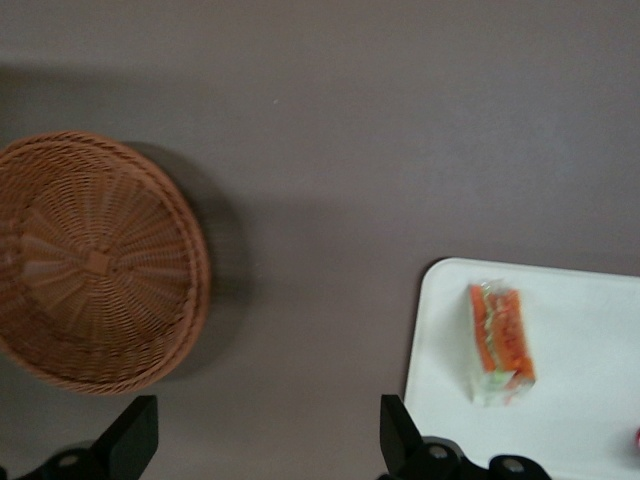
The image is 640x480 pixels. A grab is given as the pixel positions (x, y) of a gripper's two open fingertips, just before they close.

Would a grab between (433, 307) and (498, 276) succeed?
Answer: No

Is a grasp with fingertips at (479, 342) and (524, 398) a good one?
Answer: No

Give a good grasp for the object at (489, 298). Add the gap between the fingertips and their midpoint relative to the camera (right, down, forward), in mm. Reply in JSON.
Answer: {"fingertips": [[470, 371], [538, 339]], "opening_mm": 77, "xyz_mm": [194, 119, 413]}

